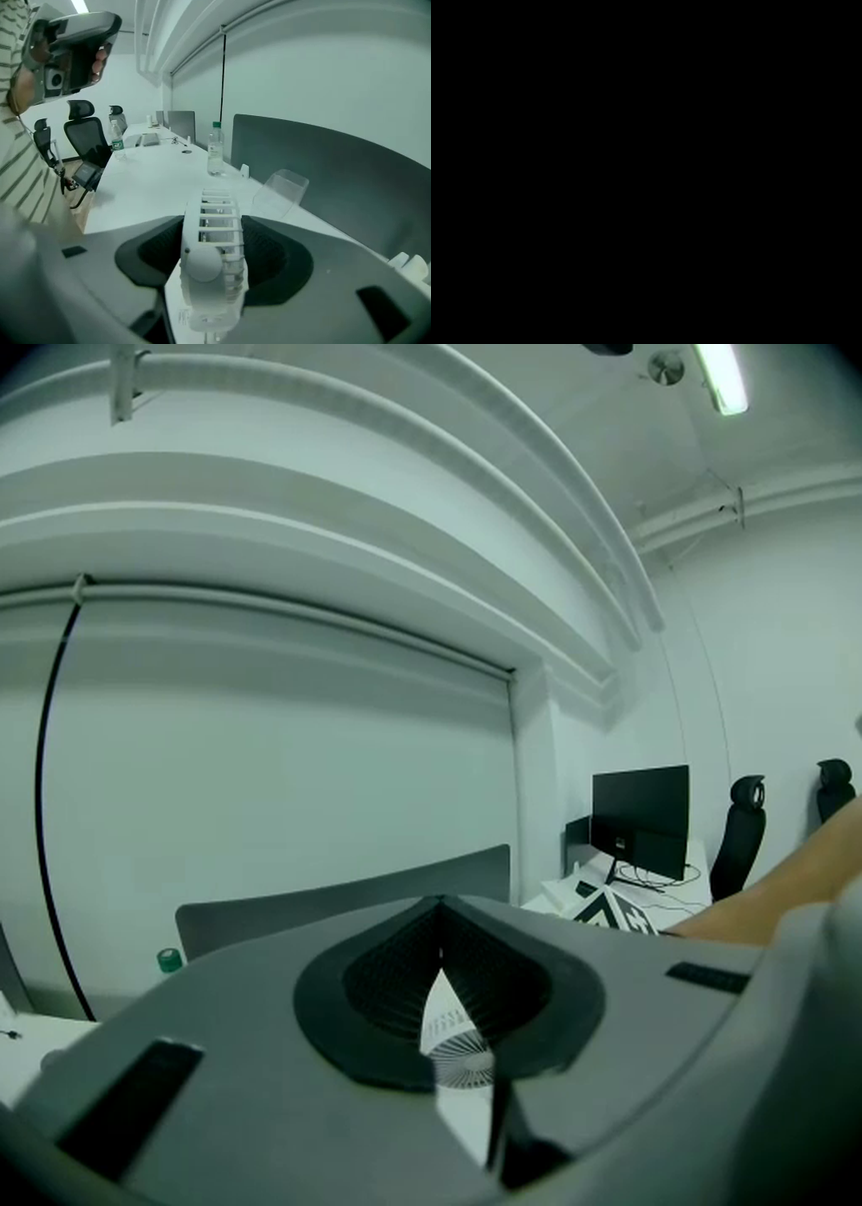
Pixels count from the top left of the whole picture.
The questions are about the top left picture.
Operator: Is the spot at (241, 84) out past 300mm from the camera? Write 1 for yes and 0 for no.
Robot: 1
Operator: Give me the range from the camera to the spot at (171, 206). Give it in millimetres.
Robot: 341mm
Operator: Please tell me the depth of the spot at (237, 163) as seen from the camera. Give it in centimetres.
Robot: 52.9cm
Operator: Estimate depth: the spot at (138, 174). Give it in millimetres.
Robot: 479mm
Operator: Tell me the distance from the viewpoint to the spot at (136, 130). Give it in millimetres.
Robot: 1420mm
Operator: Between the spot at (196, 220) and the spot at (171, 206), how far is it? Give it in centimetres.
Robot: 28.4cm
